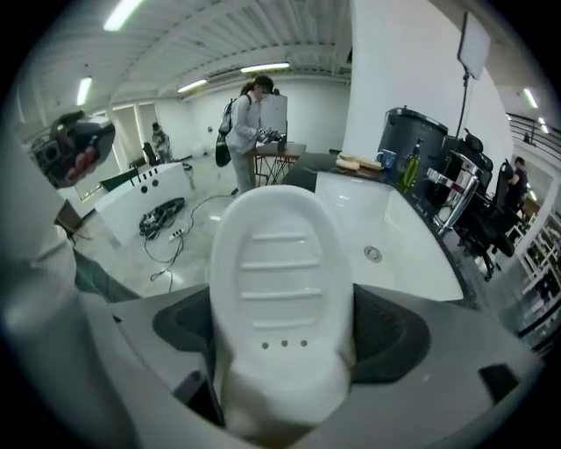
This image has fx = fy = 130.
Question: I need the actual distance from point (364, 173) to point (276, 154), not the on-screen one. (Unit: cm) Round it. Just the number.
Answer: 98

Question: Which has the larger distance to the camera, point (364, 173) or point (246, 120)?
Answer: point (246, 120)

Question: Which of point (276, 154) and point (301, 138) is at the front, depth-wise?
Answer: point (276, 154)

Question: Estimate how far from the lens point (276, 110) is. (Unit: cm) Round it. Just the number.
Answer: 258

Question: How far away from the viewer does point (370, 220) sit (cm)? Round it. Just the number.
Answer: 44

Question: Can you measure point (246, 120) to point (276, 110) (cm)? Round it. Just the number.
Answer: 214

